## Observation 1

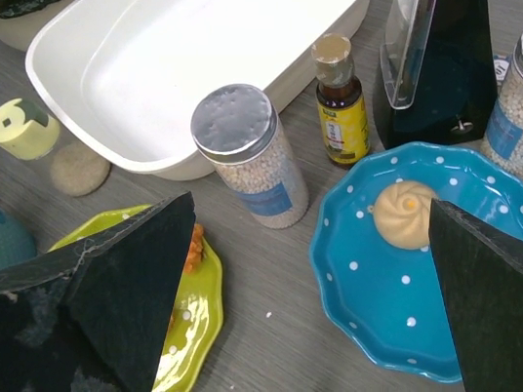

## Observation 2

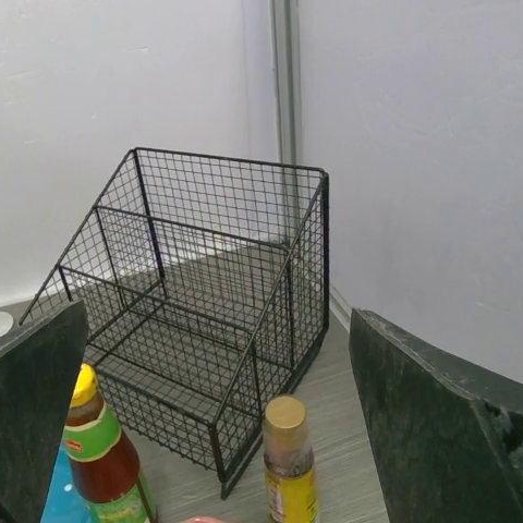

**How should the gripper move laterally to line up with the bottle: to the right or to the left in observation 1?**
right

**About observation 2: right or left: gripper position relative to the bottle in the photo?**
right

